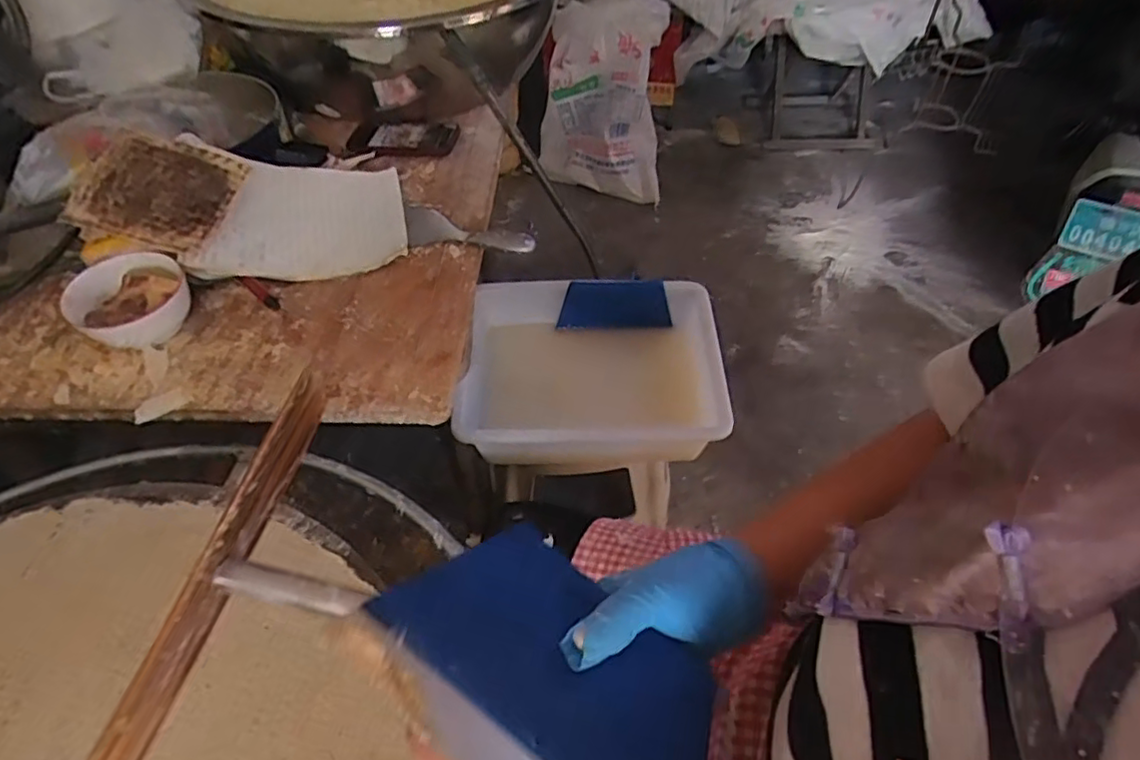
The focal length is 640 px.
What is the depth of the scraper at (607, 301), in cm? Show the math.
Edges: (562, 304), (668, 304)
Physical span ≈ 16.3 cm
Span in the image = 668 − 562 = 106 px
Depth = focal length × physical span ÷ span in the image = 640 × 16.3 ÷ 106 = 98.4 cm
